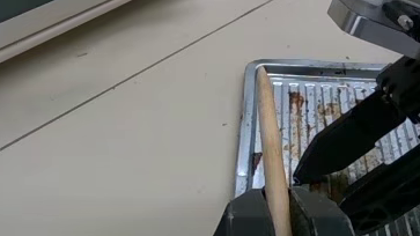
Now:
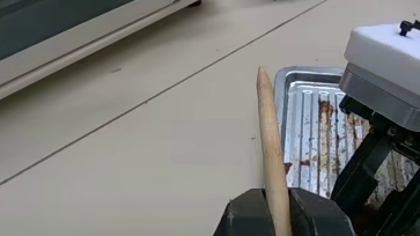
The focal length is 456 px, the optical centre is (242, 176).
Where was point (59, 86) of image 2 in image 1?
[22, 70]
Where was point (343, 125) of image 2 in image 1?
[313, 115]
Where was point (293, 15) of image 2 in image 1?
[263, 1]
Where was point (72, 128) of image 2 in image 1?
[36, 114]
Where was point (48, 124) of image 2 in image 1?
[10, 110]
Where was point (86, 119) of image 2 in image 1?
[51, 105]
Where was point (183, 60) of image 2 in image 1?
[152, 45]
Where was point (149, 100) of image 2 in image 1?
[117, 85]
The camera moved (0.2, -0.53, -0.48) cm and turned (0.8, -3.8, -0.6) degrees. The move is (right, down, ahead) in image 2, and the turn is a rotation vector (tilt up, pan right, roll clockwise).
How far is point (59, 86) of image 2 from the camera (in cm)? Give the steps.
In image 1: (22, 70)
Lens distortion: small
Corrected for the turn = (22, 70) rotated by (-0.8, 3.8, 0.6) degrees = (60, 78)
Shift in y = 78 - 86 = -8 px, too small to triangulate
Depth ≈ 36.8 cm
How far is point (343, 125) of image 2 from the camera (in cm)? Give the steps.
In image 1: (313, 115)
Lens distortion: small
Corrected for the turn = (313, 115) rotated by (-0.8, 3.8, 0.6) degrees = (345, 122)
Shift in y = 122 - 125 = -3 px, too small to triangulate
Depth ≈ 31.5 cm
